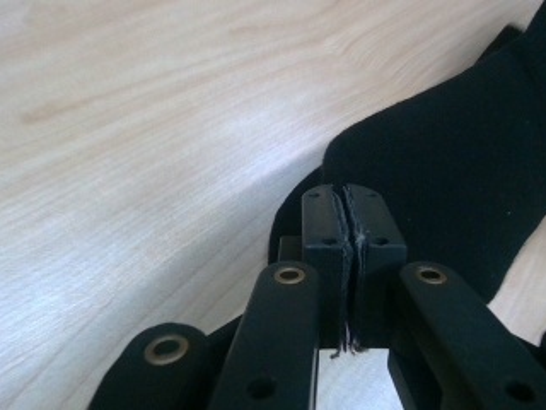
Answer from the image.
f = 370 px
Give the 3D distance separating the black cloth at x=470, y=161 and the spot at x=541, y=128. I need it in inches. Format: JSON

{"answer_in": 2.5}

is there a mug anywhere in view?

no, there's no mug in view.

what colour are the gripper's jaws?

the gripper's jaws are black.

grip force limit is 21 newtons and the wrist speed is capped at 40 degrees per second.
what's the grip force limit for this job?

21 newtons

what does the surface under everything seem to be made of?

wood or wood-look laminate

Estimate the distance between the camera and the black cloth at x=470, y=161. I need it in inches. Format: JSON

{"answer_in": 7.5}

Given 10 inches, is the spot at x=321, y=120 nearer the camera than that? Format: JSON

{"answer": true}

